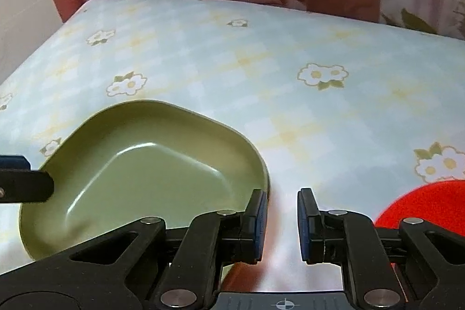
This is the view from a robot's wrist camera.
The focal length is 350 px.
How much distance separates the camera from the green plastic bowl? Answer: Its depth is about 0.191 meters.
